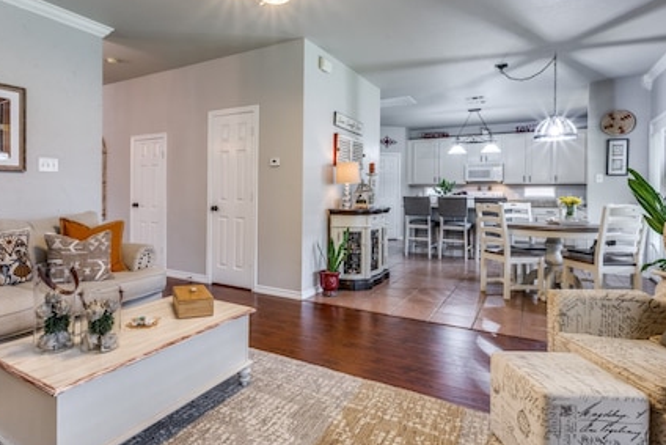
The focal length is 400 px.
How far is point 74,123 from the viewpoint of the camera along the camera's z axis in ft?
10.8

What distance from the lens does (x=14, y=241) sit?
2482 millimetres

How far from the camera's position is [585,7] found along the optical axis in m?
3.44

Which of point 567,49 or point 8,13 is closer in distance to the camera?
point 8,13

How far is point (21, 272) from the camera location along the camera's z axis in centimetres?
247

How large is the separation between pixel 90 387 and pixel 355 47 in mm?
3860

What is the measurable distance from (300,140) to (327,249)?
49.6 inches

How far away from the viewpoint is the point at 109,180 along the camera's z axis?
522cm

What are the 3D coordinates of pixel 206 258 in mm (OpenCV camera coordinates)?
(-1498, 411, 4576)

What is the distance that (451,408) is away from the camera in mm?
2178

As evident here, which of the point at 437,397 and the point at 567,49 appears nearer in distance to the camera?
the point at 437,397

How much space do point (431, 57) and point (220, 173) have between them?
2.70 metres

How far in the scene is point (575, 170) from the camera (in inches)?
325

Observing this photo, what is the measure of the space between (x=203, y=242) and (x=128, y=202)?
55.9 inches

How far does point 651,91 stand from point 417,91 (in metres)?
2.83

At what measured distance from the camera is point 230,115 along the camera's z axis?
4.32 meters

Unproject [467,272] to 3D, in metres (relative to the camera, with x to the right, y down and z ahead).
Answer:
(1.70, 0.63, 5.69)

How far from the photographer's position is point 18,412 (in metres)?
1.40

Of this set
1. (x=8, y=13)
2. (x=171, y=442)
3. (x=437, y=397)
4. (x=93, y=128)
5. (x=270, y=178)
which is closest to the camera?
(x=171, y=442)

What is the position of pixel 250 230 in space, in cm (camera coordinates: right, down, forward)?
(-92, 8, 430)

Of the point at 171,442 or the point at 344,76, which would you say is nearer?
the point at 171,442

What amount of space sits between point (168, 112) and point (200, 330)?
3.68 m

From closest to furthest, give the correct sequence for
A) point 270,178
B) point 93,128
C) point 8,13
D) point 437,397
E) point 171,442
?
1. point 171,442
2. point 437,397
3. point 8,13
4. point 93,128
5. point 270,178
